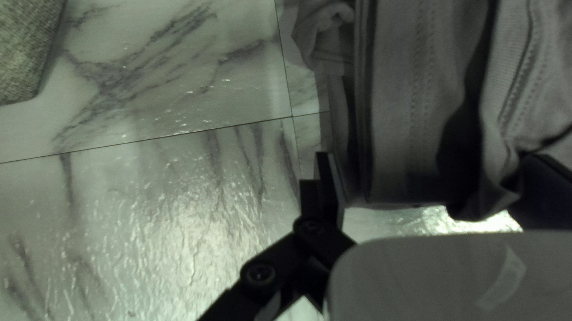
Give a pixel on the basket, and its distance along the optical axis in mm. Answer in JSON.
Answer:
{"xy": [23, 48], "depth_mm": 163}

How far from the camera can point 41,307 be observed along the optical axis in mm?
194

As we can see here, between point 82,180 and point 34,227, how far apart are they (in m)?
0.041

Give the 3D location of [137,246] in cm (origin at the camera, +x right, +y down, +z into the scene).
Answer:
(-8.7, 4.5, 18.7)

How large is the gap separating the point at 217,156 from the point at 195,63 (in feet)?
0.172

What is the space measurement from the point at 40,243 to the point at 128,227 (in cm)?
5.5

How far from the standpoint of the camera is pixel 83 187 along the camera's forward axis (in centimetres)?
18.6

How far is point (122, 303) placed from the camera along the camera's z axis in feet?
0.626

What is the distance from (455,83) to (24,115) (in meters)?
0.227

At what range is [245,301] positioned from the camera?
91 mm

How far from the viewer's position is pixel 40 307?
0.194 meters

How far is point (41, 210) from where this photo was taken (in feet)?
0.618

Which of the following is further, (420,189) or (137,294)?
(137,294)

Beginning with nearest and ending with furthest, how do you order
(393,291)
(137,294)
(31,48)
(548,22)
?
(393,291) → (548,22) → (31,48) → (137,294)

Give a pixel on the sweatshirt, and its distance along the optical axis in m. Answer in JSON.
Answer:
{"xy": [399, 107], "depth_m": 0.148}

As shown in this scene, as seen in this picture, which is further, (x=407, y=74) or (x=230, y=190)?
(x=230, y=190)

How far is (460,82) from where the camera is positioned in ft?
0.469

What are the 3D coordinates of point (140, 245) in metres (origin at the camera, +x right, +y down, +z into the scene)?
(-0.084, 0.044, 0.187)

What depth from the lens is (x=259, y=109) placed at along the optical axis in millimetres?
178
